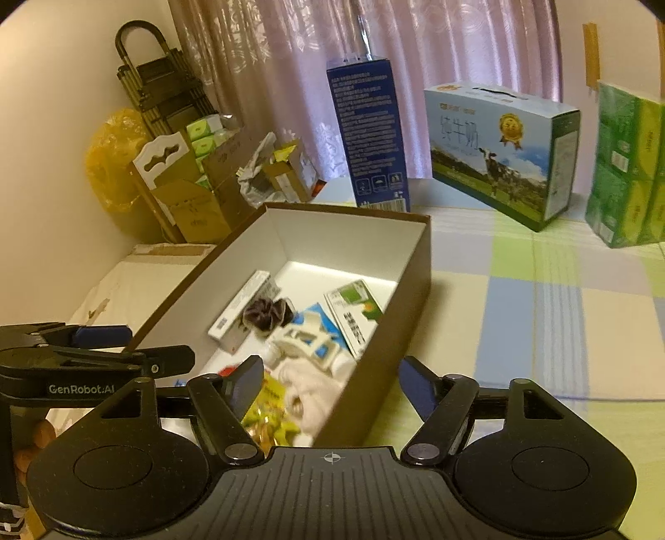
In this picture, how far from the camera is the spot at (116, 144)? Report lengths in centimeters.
The spot at (116, 144) sits about 102.2 cm away.

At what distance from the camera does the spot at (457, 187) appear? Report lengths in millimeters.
564 mm.

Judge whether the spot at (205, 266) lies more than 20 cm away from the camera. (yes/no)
yes

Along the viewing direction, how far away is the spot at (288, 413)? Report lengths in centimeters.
31.0 cm or so.

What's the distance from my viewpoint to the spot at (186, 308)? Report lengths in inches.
The spot at (186, 308) sits about 14.1 in away.

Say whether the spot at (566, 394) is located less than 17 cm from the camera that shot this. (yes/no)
no

